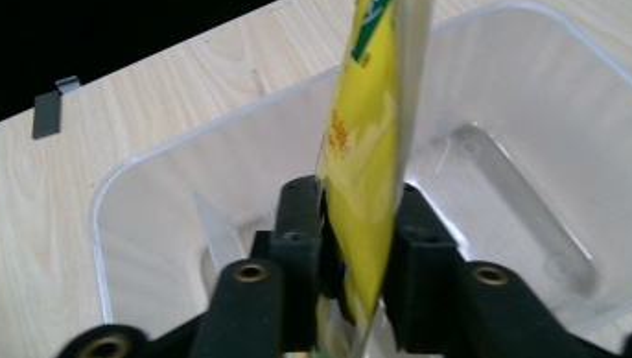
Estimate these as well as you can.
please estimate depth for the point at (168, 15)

744 mm

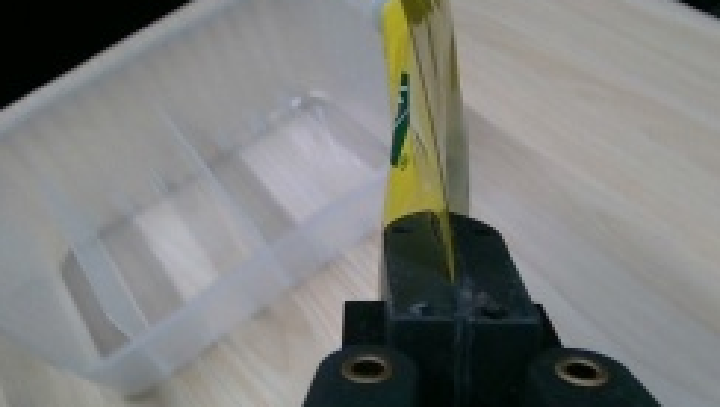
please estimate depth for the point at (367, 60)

382 mm

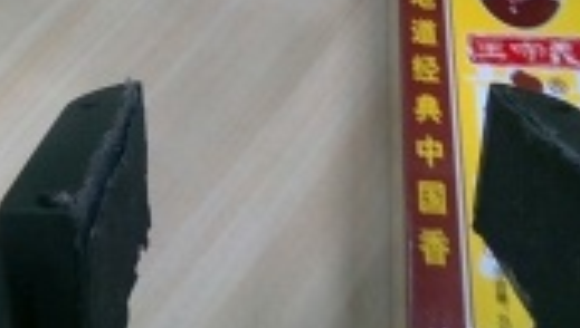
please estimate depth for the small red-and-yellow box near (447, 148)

159 mm

